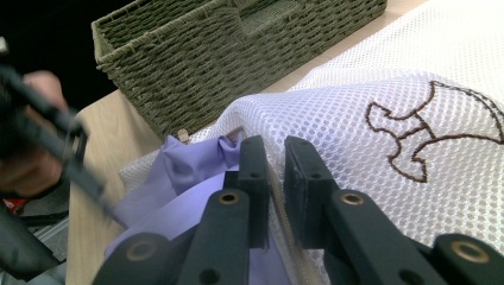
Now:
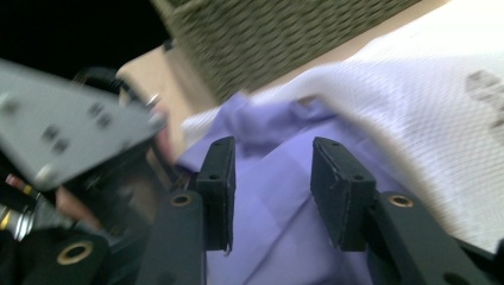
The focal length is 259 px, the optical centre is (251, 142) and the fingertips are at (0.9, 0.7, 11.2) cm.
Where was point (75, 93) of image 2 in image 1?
out of view
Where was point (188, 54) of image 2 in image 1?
[127, 97]
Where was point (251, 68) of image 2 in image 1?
[194, 106]
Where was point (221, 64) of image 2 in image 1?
[161, 106]
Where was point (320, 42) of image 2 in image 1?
[264, 74]
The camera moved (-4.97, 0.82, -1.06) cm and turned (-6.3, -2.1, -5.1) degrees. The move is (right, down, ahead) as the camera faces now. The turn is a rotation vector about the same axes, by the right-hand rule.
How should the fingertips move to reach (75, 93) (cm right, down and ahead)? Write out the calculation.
In image 1: out of view, so can't triangulate
Depth ≈ 12.0 cm
Right of the camera = (x − centre x) × depth ÷ focal length = (75 − 251) × 12.0 ÷ 259 = -8.2 cm
Down from the camera = (y − centre y) × depth ÷ focal length = (93 − 142) × 12.0 ÷ 259 = -2.3 cm
Offset = (right, down, depth) − fingertips = (-8.2, -2.3, 12.0) − (0.9, 0.7, 11.2) = (-9.1, -3.0, 0.8) cm
Between the fingers? no
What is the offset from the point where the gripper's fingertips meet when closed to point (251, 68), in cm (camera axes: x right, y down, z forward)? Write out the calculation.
In image 1: (194, 106)
Lens distortion: small
Without the rotation = (194, 106) rotated by (6.3, 2.1, 5.1) degrees = (207, 72)
Shift in x = 207 − 251 = -44 px
Pixels from centre = 207 − 251 = -44 px
Depth = (focal length × move right − pixels from centre × move ahead) ÷ shift = (259 × (-4.97) − (-44) × (-1.06)) ÷ (-44) = (-1287.23 − 46.64) ÷ (-44) = -1333.87 ÷ (-44) = 30.3 cm
Right of the camera = (x − centre x) × depth ÷ focal length = (251 − 251) × 30.3 ÷ 259 = 0.0 cm
Down from the camera = (y − centre y) × depth ÷ focal length = (68 − 142) × 30.3 ÷ 259 = -8.7 cm
Offset = (right, down, depth) − fingertips = (0.0, -8.7, 30.3) − (0.9, 0.7, 11.2) = (-0.9, -9.4, 19.1) cm
Between the fingers? no
